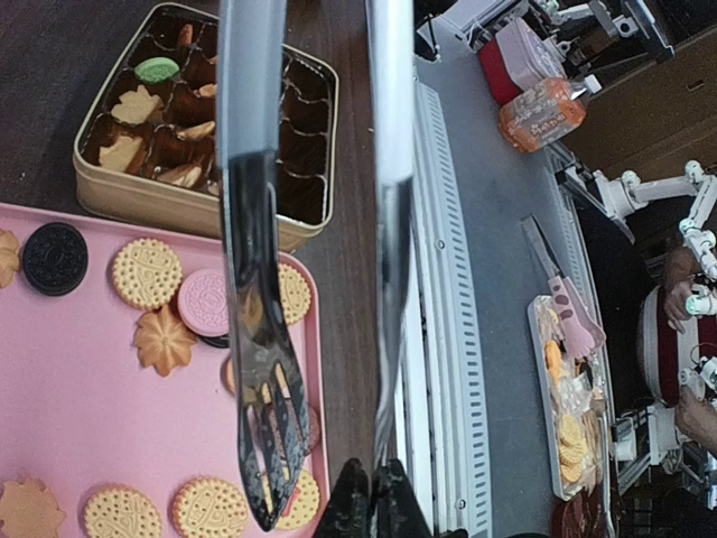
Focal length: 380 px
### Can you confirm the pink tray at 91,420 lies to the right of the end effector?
No.

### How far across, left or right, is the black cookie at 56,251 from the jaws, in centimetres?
Left 19.5 centimetres.

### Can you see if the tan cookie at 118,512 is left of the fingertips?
Yes.

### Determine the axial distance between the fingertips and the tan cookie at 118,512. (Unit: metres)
Approx. 0.024 metres.

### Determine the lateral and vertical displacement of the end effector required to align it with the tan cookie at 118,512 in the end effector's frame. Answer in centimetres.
Left 14.7 centimetres, then down 10.1 centimetres.

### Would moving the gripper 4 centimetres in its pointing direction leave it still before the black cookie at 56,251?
Yes.

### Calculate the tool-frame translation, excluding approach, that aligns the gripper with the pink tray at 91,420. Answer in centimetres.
Left 16.9 centimetres, then down 6.2 centimetres.

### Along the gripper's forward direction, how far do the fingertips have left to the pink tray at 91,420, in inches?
Approx. 2.3 inches.

